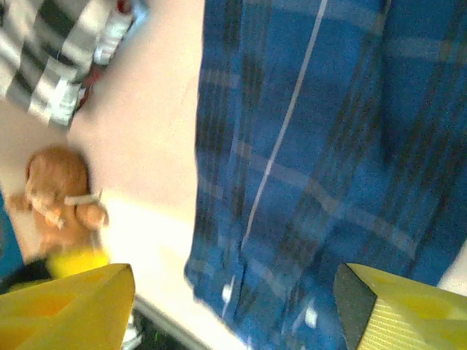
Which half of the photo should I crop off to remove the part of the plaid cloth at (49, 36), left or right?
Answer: left
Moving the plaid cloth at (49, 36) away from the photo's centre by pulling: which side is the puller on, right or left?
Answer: left
